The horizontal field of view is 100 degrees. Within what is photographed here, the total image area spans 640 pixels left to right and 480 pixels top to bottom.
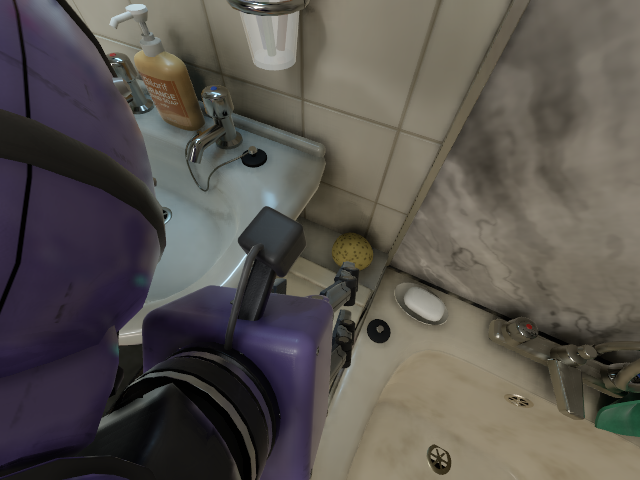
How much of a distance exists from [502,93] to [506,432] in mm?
758

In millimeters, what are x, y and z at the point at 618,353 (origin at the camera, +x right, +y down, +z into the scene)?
(559, 213, 500)

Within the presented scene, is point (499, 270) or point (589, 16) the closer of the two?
point (589, 16)

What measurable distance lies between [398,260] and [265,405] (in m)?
0.53

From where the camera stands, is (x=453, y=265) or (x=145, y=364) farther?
(x=453, y=265)

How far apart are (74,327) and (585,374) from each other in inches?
28.35

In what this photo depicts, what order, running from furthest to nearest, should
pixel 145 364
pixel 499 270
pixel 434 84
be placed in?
pixel 499 270, pixel 434 84, pixel 145 364

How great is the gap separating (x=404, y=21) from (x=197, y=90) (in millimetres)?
380

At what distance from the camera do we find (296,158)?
0.44 metres

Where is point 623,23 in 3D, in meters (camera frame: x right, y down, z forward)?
(0.244, -0.174, 0.214)

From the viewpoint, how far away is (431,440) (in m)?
0.77

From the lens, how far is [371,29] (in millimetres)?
296

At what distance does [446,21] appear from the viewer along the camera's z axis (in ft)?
0.86

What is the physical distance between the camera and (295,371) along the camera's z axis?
113mm

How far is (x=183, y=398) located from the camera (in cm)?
8.6

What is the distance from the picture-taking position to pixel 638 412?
1.533 feet

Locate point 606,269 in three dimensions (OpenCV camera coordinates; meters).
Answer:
(0.411, 0.042, 0.382)

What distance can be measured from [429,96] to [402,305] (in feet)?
1.33

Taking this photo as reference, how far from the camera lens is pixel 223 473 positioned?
80mm

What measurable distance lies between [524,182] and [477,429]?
2.226ft

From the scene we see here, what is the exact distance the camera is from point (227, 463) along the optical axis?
83 mm

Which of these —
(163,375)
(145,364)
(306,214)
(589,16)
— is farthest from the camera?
(306,214)

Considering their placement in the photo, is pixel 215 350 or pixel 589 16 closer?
pixel 215 350
